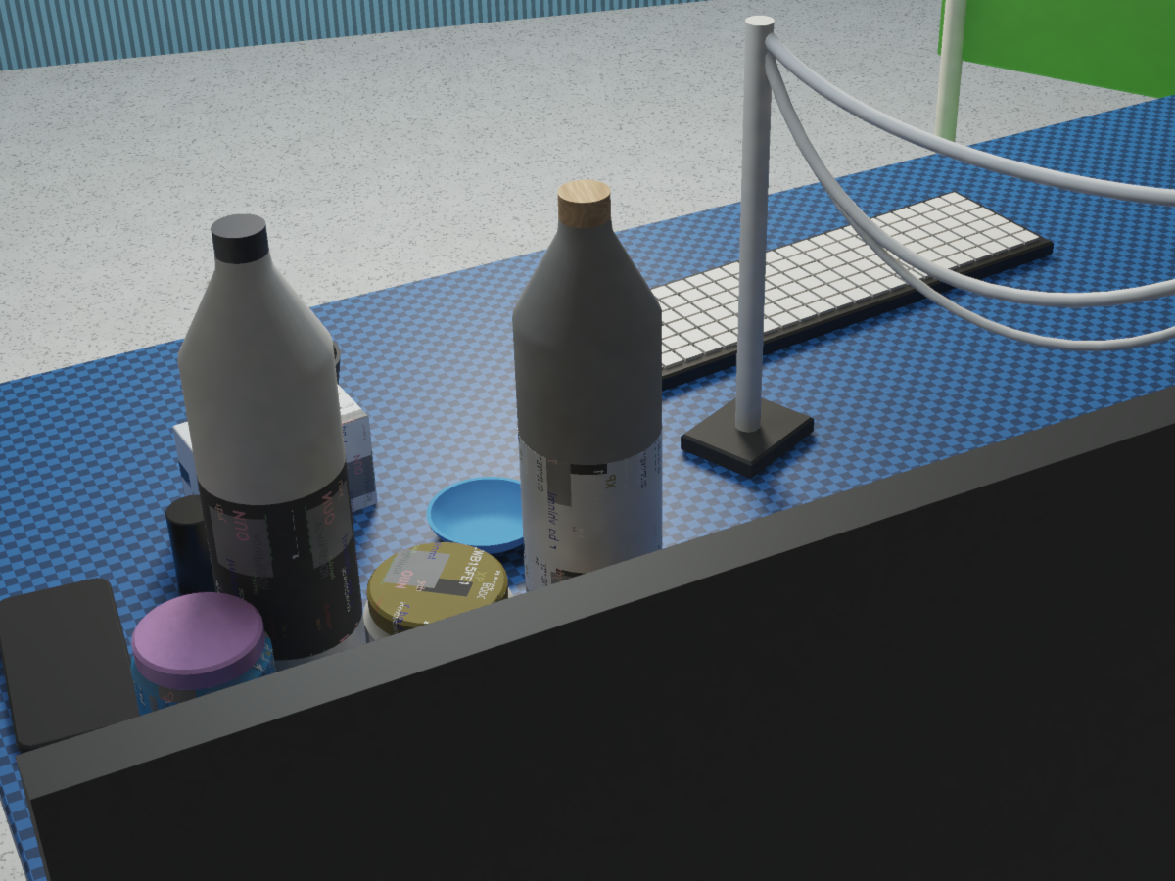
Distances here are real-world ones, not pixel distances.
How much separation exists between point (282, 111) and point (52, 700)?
295.6 centimetres

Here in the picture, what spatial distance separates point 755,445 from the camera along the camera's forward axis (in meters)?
1.354

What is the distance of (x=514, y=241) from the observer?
11.172 ft

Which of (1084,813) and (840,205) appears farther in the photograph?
(840,205)

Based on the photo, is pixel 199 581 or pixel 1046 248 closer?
pixel 199 581

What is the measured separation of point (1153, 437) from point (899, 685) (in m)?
0.126

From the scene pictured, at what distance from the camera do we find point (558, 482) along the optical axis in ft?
3.597

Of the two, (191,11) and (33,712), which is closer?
(33,712)

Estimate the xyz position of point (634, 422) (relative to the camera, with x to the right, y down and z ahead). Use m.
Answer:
(0.028, -0.011, 1.079)

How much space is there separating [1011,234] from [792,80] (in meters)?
2.474

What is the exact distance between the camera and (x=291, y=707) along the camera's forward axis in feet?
1.767

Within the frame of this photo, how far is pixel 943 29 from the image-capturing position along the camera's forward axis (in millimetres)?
2369

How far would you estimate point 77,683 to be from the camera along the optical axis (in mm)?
1155

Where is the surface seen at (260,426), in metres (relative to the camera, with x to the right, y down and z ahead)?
(-0.182, -0.008, 1.029)

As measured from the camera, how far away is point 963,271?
1.577 m

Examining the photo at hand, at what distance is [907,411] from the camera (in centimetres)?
141.7

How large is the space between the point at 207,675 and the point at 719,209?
2.761 feet

